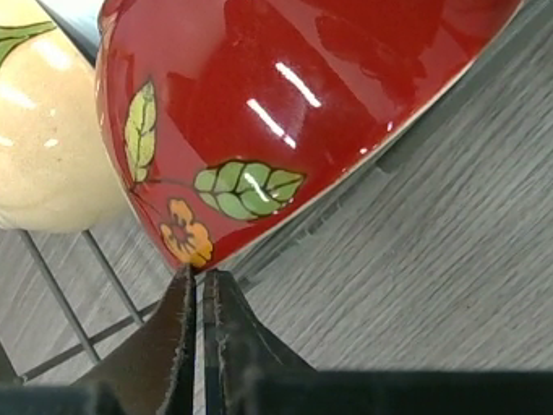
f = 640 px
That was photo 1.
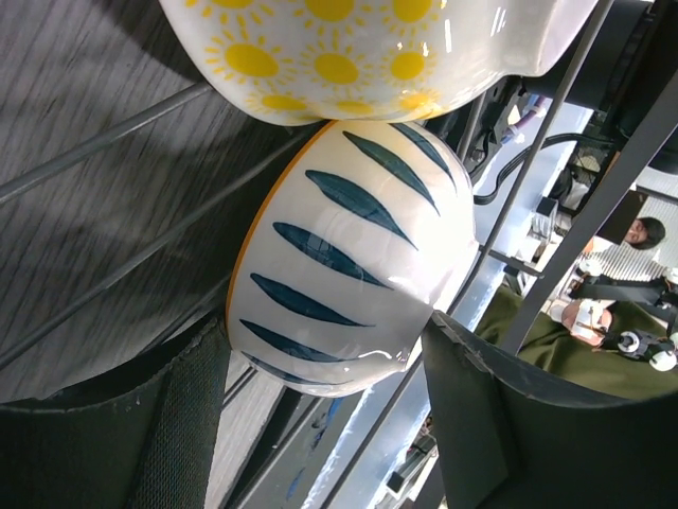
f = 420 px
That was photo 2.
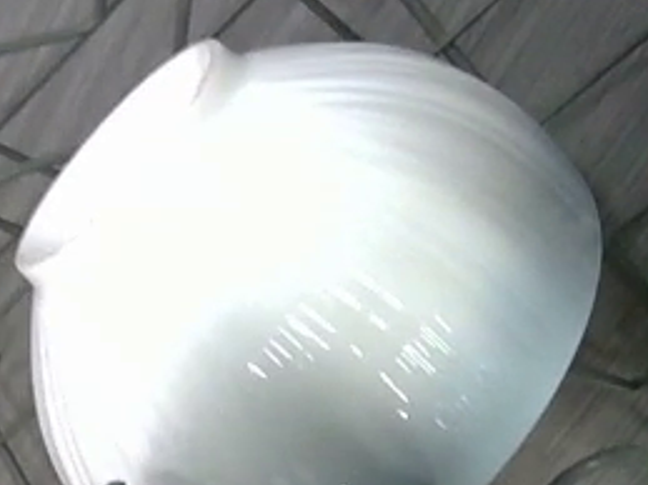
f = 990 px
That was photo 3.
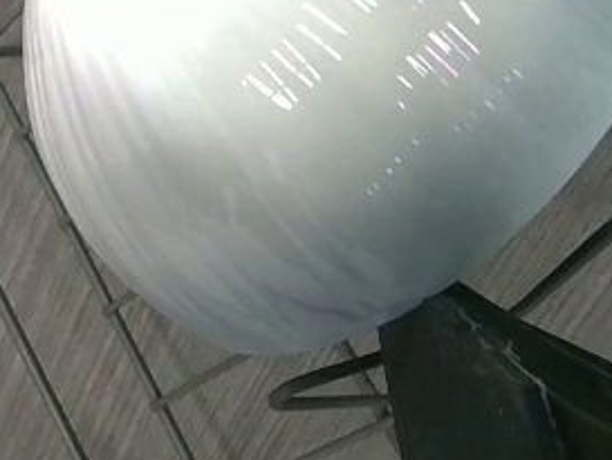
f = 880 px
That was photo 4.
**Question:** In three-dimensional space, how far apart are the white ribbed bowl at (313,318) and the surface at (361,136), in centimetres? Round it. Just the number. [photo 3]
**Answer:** 3

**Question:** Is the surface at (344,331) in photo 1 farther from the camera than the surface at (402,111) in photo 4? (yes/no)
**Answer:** yes

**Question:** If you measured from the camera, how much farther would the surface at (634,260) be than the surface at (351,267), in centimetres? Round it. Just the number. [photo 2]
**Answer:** 304

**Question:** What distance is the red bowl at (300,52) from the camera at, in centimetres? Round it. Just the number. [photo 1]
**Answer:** 12

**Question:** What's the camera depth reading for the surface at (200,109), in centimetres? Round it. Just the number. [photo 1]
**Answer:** 13

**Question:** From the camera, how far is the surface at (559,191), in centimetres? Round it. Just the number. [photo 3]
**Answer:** 16

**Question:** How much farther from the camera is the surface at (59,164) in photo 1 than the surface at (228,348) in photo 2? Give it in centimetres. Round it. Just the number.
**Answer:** 7

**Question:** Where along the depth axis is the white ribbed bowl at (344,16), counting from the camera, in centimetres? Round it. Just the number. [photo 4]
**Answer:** 11

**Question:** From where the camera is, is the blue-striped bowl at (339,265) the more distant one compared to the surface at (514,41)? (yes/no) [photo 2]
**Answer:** yes

